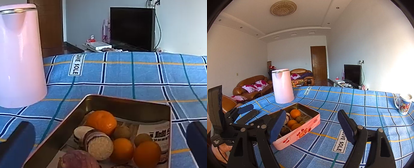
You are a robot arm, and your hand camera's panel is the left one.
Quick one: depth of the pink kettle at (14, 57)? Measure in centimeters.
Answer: The depth is 33.6 cm.
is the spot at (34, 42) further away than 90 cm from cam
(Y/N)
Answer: N.
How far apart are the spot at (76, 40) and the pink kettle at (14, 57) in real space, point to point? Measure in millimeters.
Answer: About 3689 mm, straight-line.
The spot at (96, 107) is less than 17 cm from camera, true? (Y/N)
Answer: N.
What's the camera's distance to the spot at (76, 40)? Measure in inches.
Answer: It's 153.3 in away.
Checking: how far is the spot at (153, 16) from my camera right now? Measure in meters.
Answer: That's 1.596 m.
